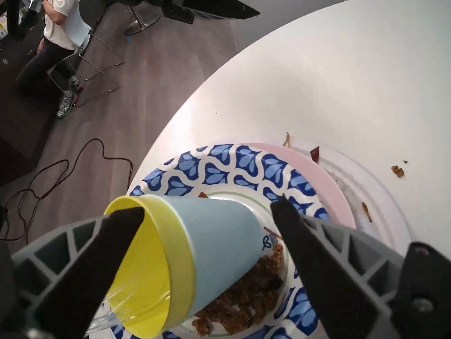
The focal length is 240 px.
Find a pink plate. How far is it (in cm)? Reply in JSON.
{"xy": [338, 208], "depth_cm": 17.8}
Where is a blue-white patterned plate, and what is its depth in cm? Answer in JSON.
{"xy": [235, 172], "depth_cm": 22.7}
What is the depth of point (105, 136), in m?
1.842
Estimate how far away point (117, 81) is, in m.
2.420
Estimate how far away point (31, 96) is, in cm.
205.8
